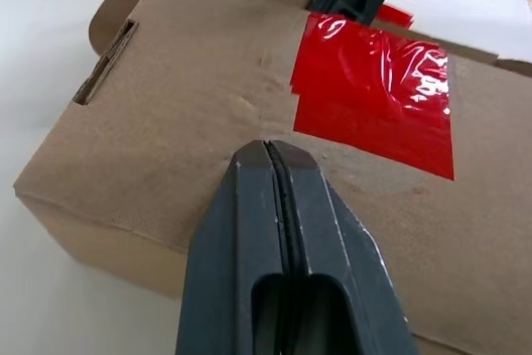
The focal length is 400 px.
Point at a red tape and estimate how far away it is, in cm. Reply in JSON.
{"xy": [372, 87], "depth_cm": 12.0}
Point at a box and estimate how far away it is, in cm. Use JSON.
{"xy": [187, 84], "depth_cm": 11.4}
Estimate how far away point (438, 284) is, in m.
0.09
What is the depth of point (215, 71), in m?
0.12
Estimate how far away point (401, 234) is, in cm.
9.5
